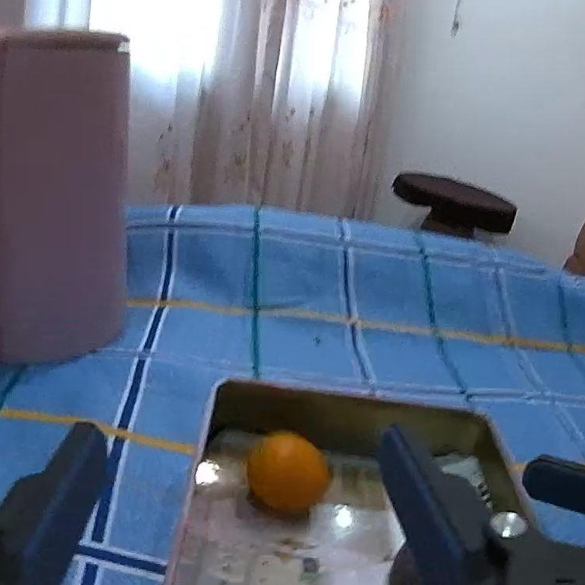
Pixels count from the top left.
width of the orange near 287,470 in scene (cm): 4.0
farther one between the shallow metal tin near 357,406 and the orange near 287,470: shallow metal tin
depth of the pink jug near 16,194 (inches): 10.0
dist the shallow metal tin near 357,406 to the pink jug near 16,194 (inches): 8.9
